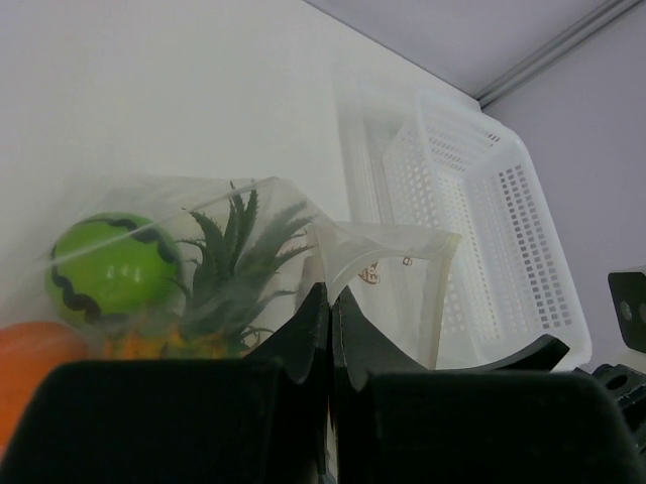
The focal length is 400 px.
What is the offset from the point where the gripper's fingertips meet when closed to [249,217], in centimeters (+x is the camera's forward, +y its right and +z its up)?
(24.3, -7.9, 4.4)

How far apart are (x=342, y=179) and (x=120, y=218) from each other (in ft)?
0.870

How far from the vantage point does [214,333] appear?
322 mm

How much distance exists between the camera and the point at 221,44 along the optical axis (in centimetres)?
45.5

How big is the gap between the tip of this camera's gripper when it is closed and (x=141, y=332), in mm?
212

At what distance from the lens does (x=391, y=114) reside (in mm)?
613

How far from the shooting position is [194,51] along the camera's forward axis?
0.426m

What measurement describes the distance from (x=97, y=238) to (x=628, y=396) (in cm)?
32.6

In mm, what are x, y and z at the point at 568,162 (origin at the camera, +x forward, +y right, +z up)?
(706, 435, 144)

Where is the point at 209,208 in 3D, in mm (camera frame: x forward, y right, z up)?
(370, -112, 32)

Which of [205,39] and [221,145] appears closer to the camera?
[221,145]

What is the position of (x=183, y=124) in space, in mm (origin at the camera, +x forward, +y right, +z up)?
(386, -143, 116)

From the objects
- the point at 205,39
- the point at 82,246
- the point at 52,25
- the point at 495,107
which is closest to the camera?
the point at 82,246

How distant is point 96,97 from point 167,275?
173mm

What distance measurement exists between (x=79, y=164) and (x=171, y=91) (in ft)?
0.409

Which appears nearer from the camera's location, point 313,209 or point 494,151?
point 313,209

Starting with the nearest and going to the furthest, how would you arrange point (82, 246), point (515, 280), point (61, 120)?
point (82, 246) < point (61, 120) < point (515, 280)

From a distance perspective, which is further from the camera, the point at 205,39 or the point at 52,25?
the point at 205,39

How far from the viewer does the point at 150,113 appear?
37.0cm

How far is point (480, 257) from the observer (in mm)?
618

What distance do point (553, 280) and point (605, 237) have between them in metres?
0.178

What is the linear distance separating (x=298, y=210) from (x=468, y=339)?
21.6cm

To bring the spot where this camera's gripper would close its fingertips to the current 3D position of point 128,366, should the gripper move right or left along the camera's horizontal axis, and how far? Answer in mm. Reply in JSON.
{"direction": "left", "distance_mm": 19}

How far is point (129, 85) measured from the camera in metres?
0.367

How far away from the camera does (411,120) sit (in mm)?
473

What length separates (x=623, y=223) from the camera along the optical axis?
0.625 metres

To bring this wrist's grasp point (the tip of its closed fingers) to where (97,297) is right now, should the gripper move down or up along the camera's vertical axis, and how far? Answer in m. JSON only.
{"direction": "down", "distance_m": 0.021}
